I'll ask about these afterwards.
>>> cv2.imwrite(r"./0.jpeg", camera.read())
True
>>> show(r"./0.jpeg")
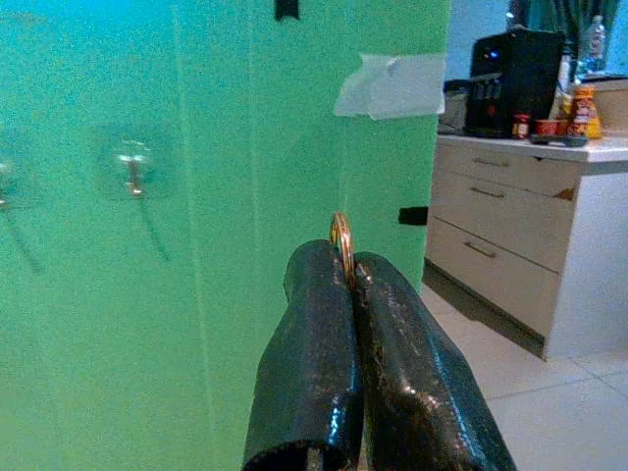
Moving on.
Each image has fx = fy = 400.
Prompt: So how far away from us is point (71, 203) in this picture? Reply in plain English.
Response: That's 28.9 cm.

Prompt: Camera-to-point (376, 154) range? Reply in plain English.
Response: Somewhere near 31.5 cm.

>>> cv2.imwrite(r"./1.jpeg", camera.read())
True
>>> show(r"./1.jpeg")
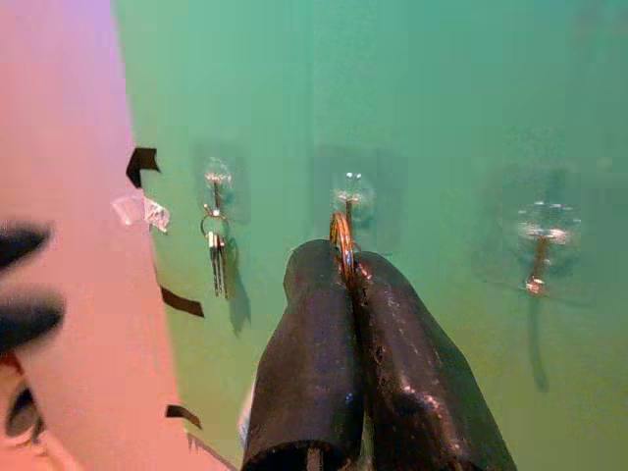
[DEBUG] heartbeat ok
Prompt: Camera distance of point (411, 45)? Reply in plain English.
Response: It's about 17.7 cm away.

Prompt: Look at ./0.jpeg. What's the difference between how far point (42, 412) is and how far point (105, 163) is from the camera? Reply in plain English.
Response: Close to 4.6 cm.

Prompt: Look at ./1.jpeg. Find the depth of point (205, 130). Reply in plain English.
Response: 27.6 cm from the camera.

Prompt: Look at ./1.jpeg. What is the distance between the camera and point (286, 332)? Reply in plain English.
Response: Maybe 6.5 cm.

